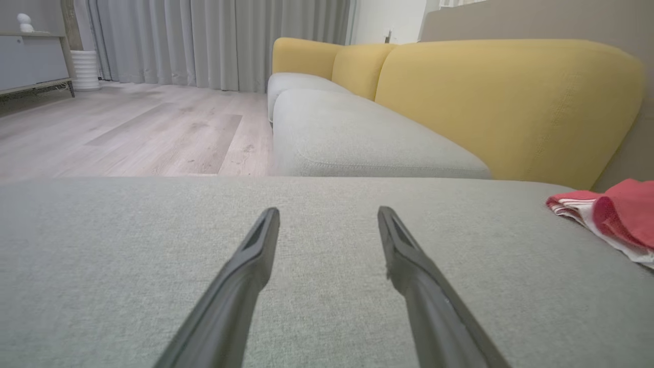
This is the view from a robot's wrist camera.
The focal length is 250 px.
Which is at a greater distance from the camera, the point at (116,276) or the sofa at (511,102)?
The more distant is the sofa at (511,102).

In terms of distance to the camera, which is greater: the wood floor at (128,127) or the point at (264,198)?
Farther: the wood floor at (128,127)

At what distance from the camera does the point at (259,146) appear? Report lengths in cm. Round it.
Close to 151 centimetres.

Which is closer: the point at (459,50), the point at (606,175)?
The point at (606,175), I think.

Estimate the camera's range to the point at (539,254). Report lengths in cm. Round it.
The depth is 25 centimetres.

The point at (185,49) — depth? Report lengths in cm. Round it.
I'd estimate 291 centimetres.

